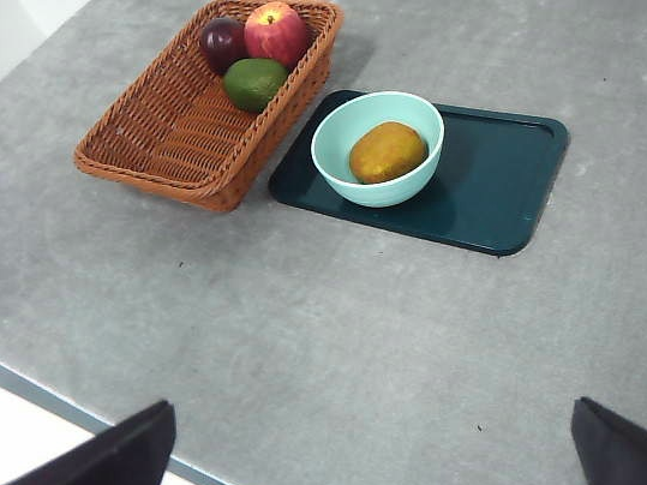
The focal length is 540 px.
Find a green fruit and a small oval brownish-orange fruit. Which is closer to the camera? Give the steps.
Green fruit: pixel (257, 83), depth ~ 56.5 cm
Small oval brownish-orange fruit: pixel (388, 151), depth ~ 48.7 cm
Comparison: 48.7 < 56.5
Answer: small oval brownish-orange fruit
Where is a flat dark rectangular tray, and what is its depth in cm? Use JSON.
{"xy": [497, 181], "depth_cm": 50.0}
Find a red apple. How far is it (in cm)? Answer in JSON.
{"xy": [276, 30], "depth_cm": 57.7}
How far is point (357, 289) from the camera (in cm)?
47.1
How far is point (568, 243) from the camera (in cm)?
45.5
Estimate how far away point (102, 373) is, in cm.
47.3
